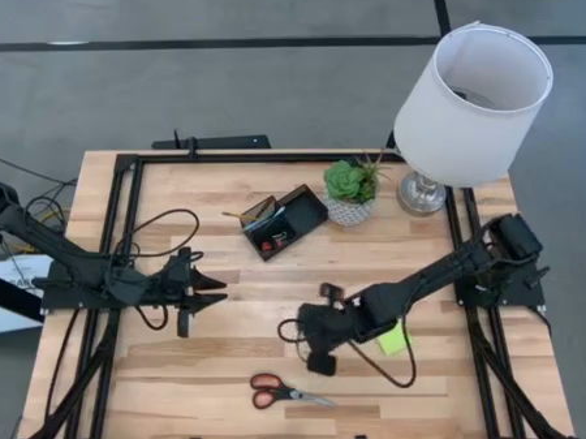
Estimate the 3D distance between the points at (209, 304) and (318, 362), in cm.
24.6
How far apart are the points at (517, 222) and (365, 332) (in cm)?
31.1
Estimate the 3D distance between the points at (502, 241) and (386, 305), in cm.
21.6
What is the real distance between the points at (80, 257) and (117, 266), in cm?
7.1
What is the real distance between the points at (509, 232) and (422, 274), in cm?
15.4
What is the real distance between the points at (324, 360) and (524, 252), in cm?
40.8
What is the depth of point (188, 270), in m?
0.86
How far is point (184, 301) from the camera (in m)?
0.80
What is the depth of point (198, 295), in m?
0.82
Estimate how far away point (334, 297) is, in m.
0.88
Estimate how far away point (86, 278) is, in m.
0.78
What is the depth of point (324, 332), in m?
0.71
